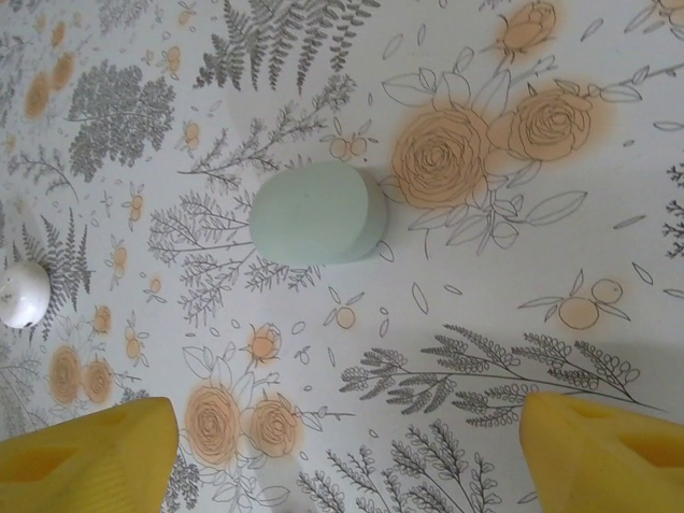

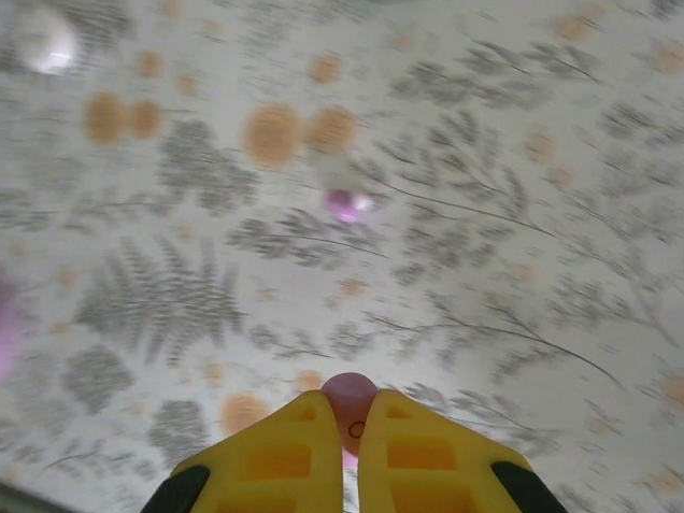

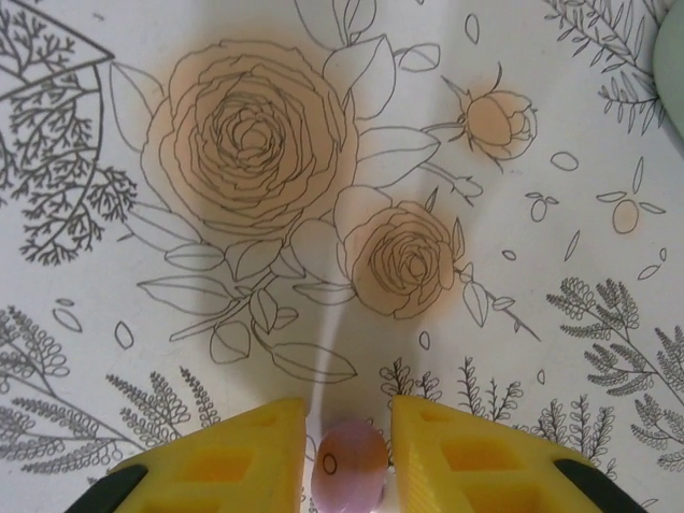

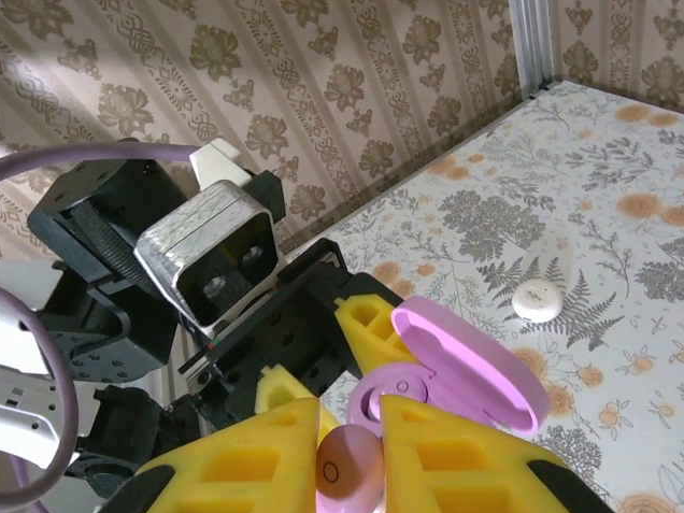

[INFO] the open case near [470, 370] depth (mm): 144
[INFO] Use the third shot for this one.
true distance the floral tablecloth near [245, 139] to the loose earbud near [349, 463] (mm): 70
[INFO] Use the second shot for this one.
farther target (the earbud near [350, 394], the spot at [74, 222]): spot at [74, 222]
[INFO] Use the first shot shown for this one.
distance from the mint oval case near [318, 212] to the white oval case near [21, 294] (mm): 259
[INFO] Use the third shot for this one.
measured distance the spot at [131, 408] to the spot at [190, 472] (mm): 28
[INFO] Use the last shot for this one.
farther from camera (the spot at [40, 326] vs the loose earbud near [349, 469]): spot at [40, 326]
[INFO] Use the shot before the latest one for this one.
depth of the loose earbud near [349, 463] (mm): 88
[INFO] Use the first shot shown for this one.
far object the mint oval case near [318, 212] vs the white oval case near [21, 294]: white oval case
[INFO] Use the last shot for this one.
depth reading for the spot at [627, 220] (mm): 466
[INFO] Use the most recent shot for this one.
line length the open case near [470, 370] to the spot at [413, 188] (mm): 545
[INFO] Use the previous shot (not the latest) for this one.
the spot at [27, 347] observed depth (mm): 79
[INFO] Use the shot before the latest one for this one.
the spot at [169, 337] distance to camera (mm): 85
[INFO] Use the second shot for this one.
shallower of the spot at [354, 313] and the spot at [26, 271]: spot at [354, 313]
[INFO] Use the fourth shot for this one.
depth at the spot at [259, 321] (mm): 183
